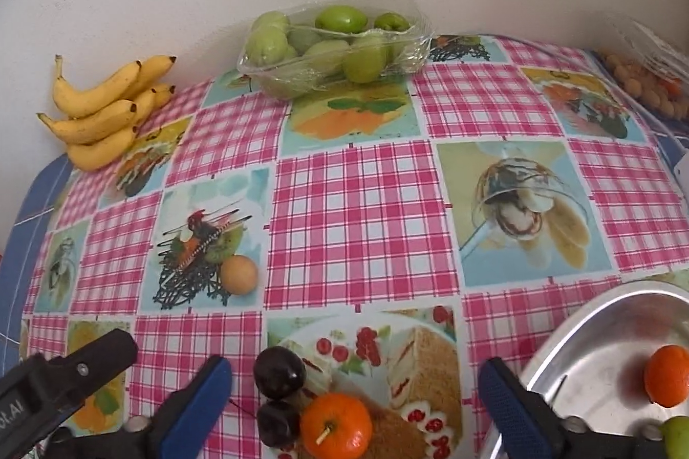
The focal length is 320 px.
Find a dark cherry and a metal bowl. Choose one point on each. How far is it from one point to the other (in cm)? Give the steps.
Dark cherry: pixel (279, 372), depth: about 15.8 cm
Metal bowl: pixel (598, 354), depth: about 14.5 cm
Difference across the image: about 19.0 cm
Depth difference = 15.8 - 14.5 = 1.3 cm
Straight-line distance = sqrt(difference across the image^2 + depth difference^2) = sqrt(19.0^2 + 1.3^2) = 19.0 cm
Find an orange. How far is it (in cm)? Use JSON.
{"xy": [336, 423], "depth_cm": 13.7}
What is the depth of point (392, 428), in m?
0.158
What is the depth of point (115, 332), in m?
0.113
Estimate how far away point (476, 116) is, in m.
0.231
